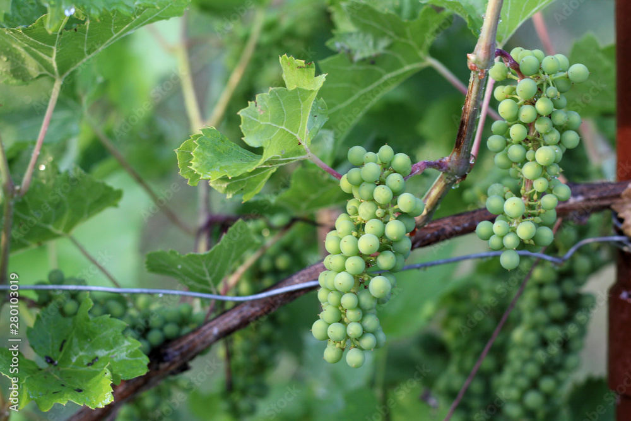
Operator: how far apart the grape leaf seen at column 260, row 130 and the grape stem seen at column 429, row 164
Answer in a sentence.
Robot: I get 0.100 metres.
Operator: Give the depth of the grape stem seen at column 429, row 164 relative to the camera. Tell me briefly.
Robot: Roughly 0.430 metres from the viewpoint.
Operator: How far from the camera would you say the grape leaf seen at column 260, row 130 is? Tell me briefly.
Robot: 0.440 metres, roughly.
